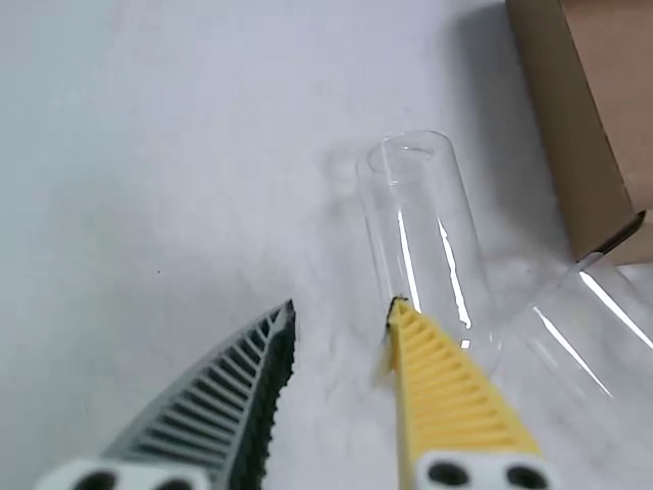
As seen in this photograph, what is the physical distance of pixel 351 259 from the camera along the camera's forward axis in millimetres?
205

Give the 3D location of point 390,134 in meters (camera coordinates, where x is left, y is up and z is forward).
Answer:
(-0.031, 0.056, 0.228)

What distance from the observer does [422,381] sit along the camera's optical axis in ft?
0.340

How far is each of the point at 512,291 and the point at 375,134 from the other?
9.9cm

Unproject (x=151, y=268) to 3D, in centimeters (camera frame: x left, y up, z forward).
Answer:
(8.2, -1.0, 21.4)

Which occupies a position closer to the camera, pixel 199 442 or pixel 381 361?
pixel 199 442

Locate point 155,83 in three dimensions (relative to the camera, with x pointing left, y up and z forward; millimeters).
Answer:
(96, 91, 258)

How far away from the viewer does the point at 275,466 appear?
0.177m

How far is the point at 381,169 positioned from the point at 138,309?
0.129 metres

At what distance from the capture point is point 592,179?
170 mm

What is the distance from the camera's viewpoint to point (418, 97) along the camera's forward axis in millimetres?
234

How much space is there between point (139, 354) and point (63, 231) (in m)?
0.078

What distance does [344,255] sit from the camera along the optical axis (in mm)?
206

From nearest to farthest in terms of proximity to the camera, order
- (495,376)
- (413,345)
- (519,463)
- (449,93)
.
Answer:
(519,463)
(413,345)
(495,376)
(449,93)

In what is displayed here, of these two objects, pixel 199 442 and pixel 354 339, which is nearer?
pixel 199 442

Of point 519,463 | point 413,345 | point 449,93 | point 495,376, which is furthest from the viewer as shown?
point 449,93

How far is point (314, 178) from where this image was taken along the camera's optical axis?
22.3cm

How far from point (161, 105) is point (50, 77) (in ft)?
0.254

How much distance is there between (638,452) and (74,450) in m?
0.216

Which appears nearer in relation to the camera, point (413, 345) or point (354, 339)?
point (413, 345)

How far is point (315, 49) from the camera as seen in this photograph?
255mm

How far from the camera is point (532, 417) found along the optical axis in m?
0.173

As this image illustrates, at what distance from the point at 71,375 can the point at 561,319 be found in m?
0.206
